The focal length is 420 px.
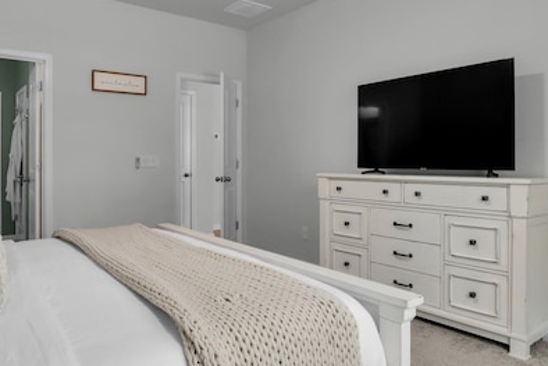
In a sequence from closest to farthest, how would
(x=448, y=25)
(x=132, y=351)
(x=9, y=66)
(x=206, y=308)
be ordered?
1. (x=132, y=351)
2. (x=206, y=308)
3. (x=448, y=25)
4. (x=9, y=66)

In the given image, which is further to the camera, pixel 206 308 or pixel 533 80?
pixel 533 80

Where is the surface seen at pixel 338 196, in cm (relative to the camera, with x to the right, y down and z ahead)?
(48, 10, 325)

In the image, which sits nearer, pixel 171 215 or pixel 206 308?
pixel 206 308

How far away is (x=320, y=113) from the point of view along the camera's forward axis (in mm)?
4017

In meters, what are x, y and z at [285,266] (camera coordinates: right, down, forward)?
(0.04, 0.34, 1.74)

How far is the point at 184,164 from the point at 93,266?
286cm

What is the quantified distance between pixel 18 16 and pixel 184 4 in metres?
1.44

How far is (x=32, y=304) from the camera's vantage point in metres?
1.20

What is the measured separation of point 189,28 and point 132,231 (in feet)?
9.19

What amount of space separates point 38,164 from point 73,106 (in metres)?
0.59

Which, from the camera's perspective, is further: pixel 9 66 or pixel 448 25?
pixel 9 66

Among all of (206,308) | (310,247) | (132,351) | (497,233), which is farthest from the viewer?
(310,247)

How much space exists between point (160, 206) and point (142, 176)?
1.18ft

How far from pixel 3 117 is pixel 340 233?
4.42 metres

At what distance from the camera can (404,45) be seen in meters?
3.34

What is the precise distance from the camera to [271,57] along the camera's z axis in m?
4.50

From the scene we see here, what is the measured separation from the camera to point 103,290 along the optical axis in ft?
4.52

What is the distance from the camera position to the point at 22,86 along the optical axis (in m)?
4.19

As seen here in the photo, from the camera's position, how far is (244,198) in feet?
15.9

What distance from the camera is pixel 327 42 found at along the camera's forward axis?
3.92 meters

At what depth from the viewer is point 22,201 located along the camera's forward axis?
4.08 metres

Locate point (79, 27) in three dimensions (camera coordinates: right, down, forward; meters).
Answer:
(-1.75, -1.40, 3.61)
